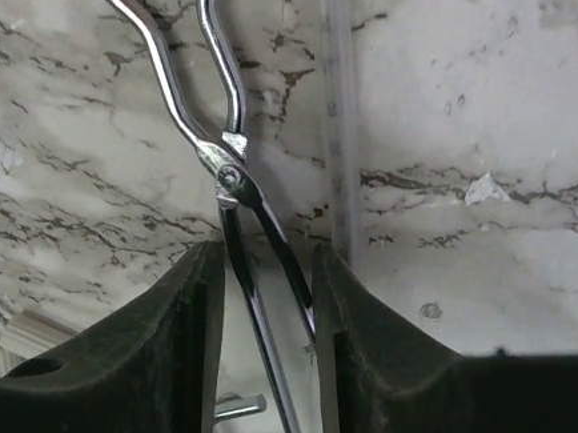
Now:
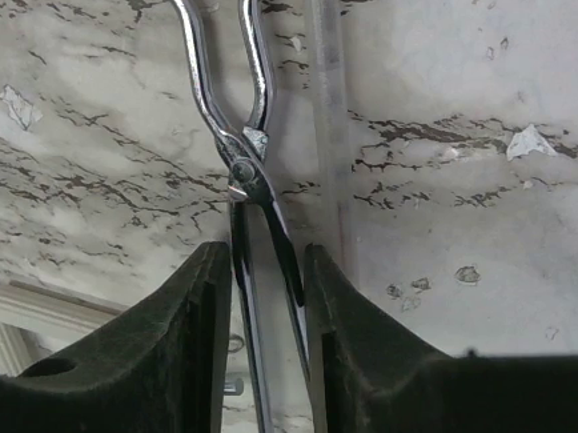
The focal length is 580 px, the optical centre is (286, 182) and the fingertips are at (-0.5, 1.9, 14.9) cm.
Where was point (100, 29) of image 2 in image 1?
[81, 82]
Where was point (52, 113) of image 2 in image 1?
[33, 159]
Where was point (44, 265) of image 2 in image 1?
[24, 302]
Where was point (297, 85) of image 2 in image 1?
[268, 136]
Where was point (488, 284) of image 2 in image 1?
[450, 319]
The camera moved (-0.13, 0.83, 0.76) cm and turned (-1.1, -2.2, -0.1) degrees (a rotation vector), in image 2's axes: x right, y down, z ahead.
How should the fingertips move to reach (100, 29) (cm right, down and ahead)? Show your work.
In image 1: (81, 82)
Lens distortion: small
Without the rotation = (81, 82) rotated by (1.1, 2.2, 0.1) degrees = (105, 72)
Shift in y = 72 − 29 = 43 px
Pixels from centre = 72 − 182 = -110 px
Depth = (focal length × move down − pixels from centre × move ahead) ÷ shift = (580 × 0.83 − (-110) × 0.76) ÷ 43 = (481.4 − (-83.6)) ÷ 43 = 565 ÷ 43 = 13.1 cm
Right of the camera = (x − centre x) × depth ÷ focal length = (100 − 286) × 13.1 ÷ 580 = -4.2 cm
Down from the camera = (y − centre y) × depth ÷ focal length = (29 − 182) × 13.1 ÷ 580 = -3.5 cm
Offset = (right, down, depth) − fingertips = (-4.2, -3.5, 13.1) − (-0.5, 1.9, 14.9) = (-3.7, -5.4, -1.8) cm
Between the fingers? no
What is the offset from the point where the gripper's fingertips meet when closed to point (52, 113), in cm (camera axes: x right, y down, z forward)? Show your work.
In image 1: (33, 159)
Lens distortion: small
Without the rotation = (33, 159) rotated by (1.1, 2.2, 0.1) degrees = (59, 148)
Shift in y = 148 − 113 = 35 px
Pixels from centre = 148 − 182 = -34 px
Depth = (focal length × move down − pixels from centre × move ahead) ÷ shift = (580 × 0.83 − (-34) × 0.76) ÷ 35 = (481.4 − (-25.84)) ÷ 35 = 507.24 ÷ 35 = 14.5 cm
Right of the camera = (x − centre x) × depth ÷ focal length = (52 − 286) × 14.5 ÷ 580 = -5.8 cm
Down from the camera = (y − centre y) × depth ÷ focal length = (113 − 182) × 14.5 ÷ 580 = -1.7 cm
Offset = (right, down, depth) − fingertips = (-5.8, -1.7, 14.5) − (-0.5, 1.9, 14.9) = (-5.3, -3.6, -0.4) cm
Between the fingers? no
